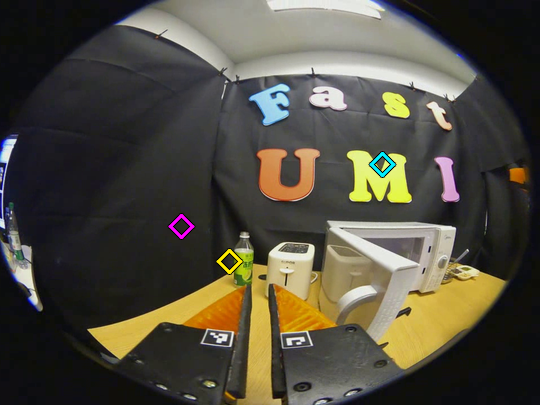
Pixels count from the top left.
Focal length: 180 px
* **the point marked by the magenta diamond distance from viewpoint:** 30.4 in
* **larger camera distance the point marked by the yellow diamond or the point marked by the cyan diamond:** the point marked by the yellow diamond
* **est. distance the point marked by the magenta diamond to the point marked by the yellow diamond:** 13.1 in
